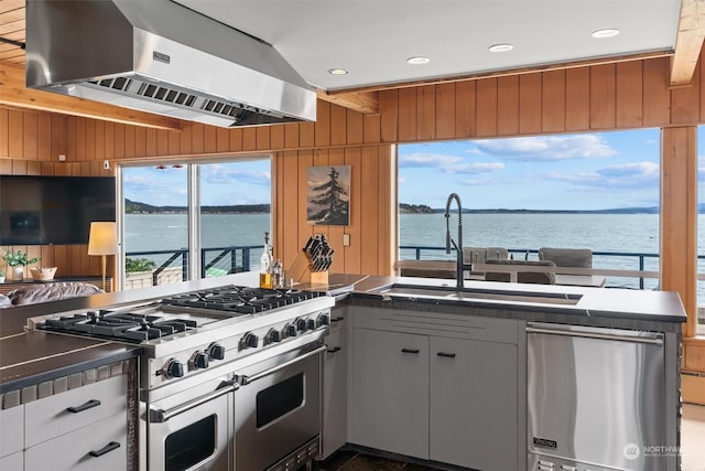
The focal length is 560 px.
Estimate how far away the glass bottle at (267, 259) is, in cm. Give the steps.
Edge pixels: (267, 231), (266, 288)
Actual size: about 33.1 cm
Size in the image = sqrt((267 - 266)^2 + (288 - 231)^2) = 57 px
Distance = focal length * actual size / size in the image = 560 * 33.1 / 57 = 325.2 cm
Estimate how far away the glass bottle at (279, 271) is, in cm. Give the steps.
Edge pixels: (277, 259), (279, 288)
Actual size: about 17.0 cm
Size in the image = sqrt((279 - 277)^2 + (288 - 259)^2) = 29 px
Distance = focal length * actual size / size in the image = 560 * 17.0 / 29 = 328.3 cm
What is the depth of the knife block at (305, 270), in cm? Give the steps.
Edge pixels: (285, 271), (329, 271)
Actual size: about 26.8 cm
Size in the image = 329 - 285 = 44 px
Distance = focal length * actual size / size in the image = 560 * 26.8 / 44 = 341.1 cm
